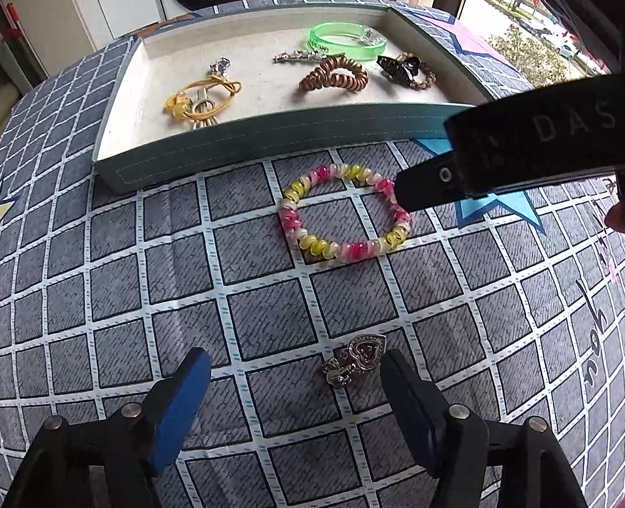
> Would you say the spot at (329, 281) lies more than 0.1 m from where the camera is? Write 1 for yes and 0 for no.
1
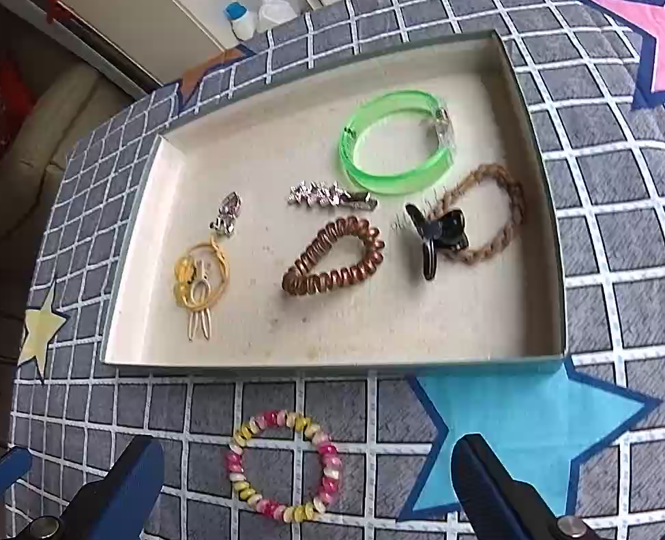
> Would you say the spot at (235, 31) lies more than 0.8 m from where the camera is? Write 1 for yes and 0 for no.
1
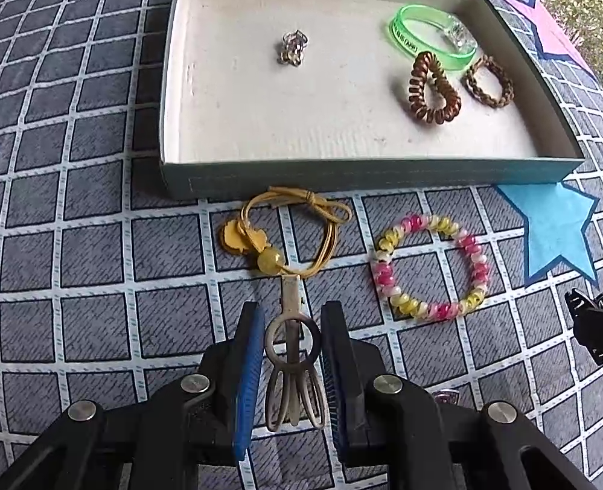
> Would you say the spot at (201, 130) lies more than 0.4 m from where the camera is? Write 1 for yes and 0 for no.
0
